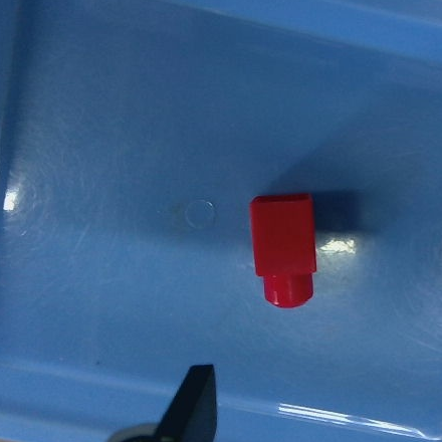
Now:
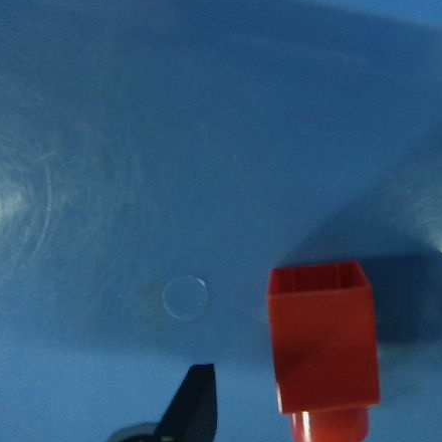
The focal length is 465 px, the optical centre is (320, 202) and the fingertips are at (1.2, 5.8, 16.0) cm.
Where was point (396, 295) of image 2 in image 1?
[337, 216]
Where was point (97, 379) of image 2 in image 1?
[142, 263]
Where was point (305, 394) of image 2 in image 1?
[270, 264]
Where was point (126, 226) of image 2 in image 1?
[163, 167]
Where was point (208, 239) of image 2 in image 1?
[215, 177]
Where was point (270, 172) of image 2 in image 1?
[255, 135]
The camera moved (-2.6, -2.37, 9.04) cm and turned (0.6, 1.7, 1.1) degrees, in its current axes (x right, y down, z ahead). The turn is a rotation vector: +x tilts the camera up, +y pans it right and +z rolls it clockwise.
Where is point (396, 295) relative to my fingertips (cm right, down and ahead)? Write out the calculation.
Same point in image 1: (337, 216)
Lens distortion: small
With the camera's turn undone = (337, 216) rotated by (-0.6, -1.7, -1.1) degrees = (324, 221)
Shift in y = 221 - 295 = -74 px
Pixels from centre = 221 - 202 = 19 px
Depth = (focal length * move down - pixels from centre * move ahead) / shift = (465 * (-2.37) - 19 * 9.04) / (-74) = (-1102.05 - 171.76) / (-74) = -1273.81 / (-74) = 17.2 cm
Right of the camera = (x - centre x) * depth / focal length = (396 - 320) * 17.2 / 465 = 2.8 cm
Down from the camera = (y - centre y) * depth / focal length = (295 - 202) * 17.2 / 465 = 3.4 cm
Offset = (right, down, depth) - fingertips = (2.8, 3.4, 17.2) - (1.2, 5.8, 16.0) = (1.6, -2.4, 1.2) cm
If I closed now, would that point be between the fingertips? no
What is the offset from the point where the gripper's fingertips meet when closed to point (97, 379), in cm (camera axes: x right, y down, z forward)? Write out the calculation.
Same point in image 1: (142, 263)
Lens distortion: small
With the camera's turn undone = (142, 263) rotated by (-0.6, -1.7, -1.1) degrees = (127, 272)
Shift in y = 272 - 379 = -107 px
Pixels from centre = 272 - 202 = 70 px
Depth = (focal length * move down - pixels from centre * move ahead) / shift = (465 * (-2.37) - 70 * 9.04) / (-107) = (-1102.05 - 632.8) / (-107) = -1734.85 / (-107) = 16.2 cm
Right of the camera = (x - centre x) * depth / focal length = (97 - 320) * 16.2 / 465 = -7.8 cm
Down from the camera = (y - centre y) * depth / focal length = (379 - 202) * 16.2 / 465 = 6.2 cm
Offset = (right, down, depth) - fingertips = (-7.8, 6.2, 16.2) - (1.2, 5.8, 16.0) = (-9.0, 0.4, 0.2) cm
If I closed now, would that point be between the fingertips? no
